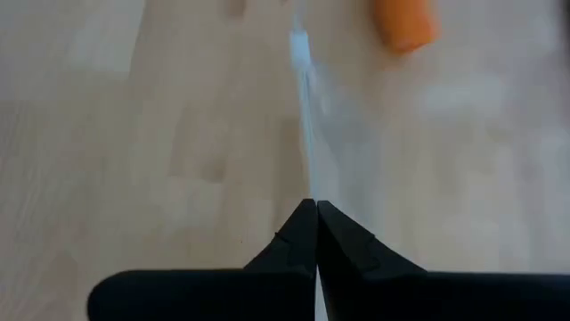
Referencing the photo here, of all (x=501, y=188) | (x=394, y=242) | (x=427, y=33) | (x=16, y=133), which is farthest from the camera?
(x=501, y=188)

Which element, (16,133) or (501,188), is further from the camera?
(501,188)

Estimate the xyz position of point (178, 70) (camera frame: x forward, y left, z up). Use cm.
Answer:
(23.9, 9.1, 7.5)

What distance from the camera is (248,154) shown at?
0.794 feet

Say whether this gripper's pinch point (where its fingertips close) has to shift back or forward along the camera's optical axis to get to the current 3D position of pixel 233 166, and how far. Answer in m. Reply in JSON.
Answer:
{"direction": "forward", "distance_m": 0.127}

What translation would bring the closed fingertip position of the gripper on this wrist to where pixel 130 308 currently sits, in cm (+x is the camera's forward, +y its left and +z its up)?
(-7.3, 3.1, 0.0)

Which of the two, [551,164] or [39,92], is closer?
[39,92]

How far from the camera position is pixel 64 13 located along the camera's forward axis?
0.220 metres

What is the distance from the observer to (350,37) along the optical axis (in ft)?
1.004

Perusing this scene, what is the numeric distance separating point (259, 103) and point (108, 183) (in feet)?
0.437

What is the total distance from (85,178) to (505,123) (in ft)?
1.467

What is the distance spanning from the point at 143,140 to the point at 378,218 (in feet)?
0.695

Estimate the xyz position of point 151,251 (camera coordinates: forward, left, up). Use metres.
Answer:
(0.204, 0.097, -0.064)

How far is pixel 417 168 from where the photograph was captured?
0.297m

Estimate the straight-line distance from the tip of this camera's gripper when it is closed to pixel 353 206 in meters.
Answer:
0.163

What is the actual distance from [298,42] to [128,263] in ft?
0.785

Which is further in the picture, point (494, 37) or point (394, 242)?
point (494, 37)

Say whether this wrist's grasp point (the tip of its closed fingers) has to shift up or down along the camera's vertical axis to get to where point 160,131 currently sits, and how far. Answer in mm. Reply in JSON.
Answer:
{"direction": "up", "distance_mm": 42}

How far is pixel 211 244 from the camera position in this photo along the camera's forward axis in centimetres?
21.7

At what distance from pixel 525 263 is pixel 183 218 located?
364mm

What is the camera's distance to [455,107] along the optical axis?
0.335m

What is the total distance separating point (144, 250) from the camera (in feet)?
0.665

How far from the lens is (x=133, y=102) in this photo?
8.74 inches

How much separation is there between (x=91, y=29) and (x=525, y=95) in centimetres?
50.0

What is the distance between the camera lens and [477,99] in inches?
13.81

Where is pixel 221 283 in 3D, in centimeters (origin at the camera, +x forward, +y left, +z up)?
(3.5, 0.8, -1.5)

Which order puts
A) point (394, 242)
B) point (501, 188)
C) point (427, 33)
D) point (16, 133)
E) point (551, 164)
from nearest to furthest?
point (16, 133), point (394, 242), point (427, 33), point (501, 188), point (551, 164)
